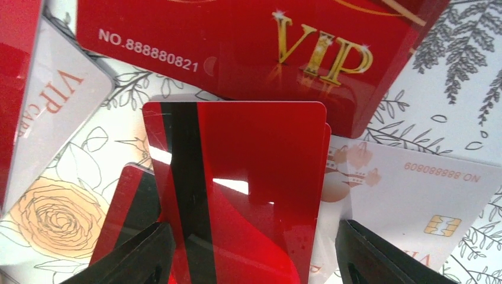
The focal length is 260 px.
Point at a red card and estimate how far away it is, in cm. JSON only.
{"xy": [237, 152], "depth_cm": 7.7}
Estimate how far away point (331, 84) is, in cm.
7.2
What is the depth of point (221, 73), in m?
0.071
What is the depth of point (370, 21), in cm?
6.5
